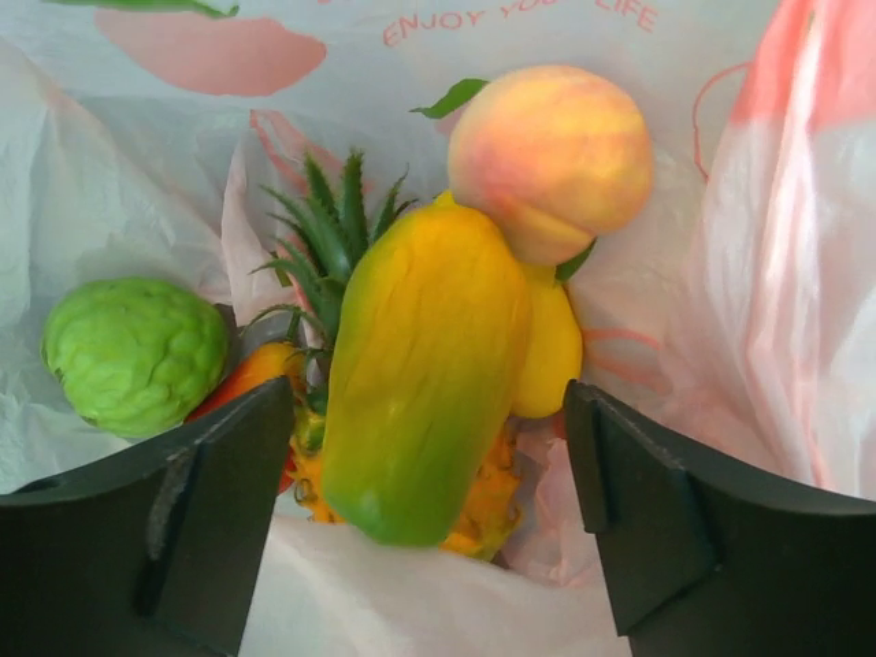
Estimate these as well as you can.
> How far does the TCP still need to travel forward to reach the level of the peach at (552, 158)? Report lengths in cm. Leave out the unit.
7.2
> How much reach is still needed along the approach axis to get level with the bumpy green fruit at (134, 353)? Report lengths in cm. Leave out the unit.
4.9
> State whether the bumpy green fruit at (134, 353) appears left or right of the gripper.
left
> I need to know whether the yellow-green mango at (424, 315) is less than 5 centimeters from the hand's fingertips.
Yes
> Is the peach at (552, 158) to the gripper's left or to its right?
right
